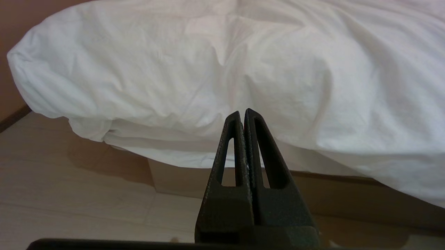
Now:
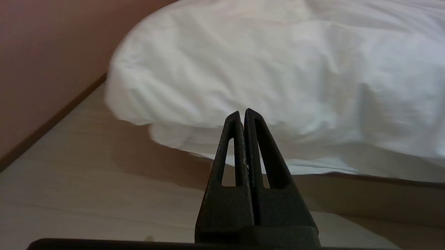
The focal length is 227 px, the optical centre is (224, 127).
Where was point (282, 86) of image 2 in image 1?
[170, 78]
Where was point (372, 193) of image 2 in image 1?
[304, 188]
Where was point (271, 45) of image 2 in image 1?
[161, 38]
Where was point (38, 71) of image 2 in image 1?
out of view
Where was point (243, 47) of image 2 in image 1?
[134, 40]
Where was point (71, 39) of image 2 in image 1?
hidden
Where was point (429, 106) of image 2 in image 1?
[310, 97]
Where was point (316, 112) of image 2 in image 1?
[208, 104]
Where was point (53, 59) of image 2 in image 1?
hidden
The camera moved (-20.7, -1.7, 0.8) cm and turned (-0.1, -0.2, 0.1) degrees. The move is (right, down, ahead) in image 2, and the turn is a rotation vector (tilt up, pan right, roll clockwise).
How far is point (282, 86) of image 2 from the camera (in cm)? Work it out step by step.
Match in image 1: (170, 78)
Lens distortion: small
With the camera's turn undone = (170, 78) rotated by (0.1, 0.2, -0.1) degrees = (171, 78)
Parallax in x = 171 - 282 = -111 px
Pixels from centre = 171 - 224 = -53 px
Depth = (focal length · move right - pixels from centre · move ahead) / parallax = (227 · (-20.7) - (-53) · 0.8) / (-111) = (-4698.9 - (-42.4)) / (-111) = -4656.5 / (-111) = 42.0 cm
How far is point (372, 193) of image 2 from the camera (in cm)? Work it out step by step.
Match in image 1: (304, 188)
Lens distortion: small
With the camera's turn undone = (304, 188) rotated by (0.1, 0.2, -0.1) degrees = (305, 188)
Parallax in x = 305 - 372 = -67 px
Pixels from centre = 305 - 224 = 81 px
Depth = (focal length · move right - pixels from centre · move ahead) / parallax = (227 · (-20.7) - 81 · 0.8) / (-67) = (-4698.9 - 64.8) / (-67) = -4763.7 / (-67) = 71.1 cm
